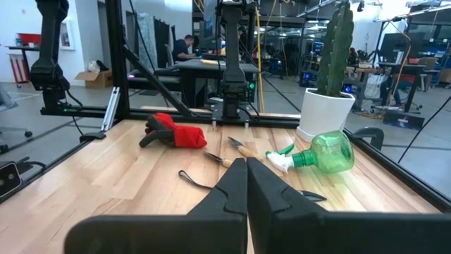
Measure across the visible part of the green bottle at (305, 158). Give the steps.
Actual size ≈ 16.2 cm
Endpoints: (274, 165), (352, 148)
Size in the image = √((352 − 274)² + (165 − 148)²) = 80 px
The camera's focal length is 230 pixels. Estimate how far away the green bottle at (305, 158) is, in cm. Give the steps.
Distance = focal length × actual size / size in the image = 230 × 16.2 / 80 = 46.6 cm
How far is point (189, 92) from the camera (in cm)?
125.4
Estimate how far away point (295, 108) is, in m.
4.552
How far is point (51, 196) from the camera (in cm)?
37.0
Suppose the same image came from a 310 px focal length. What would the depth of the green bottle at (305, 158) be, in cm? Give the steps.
Distance = focal length × actual size / size in the image = 310 × 16.2 / 80 = 62.8 cm
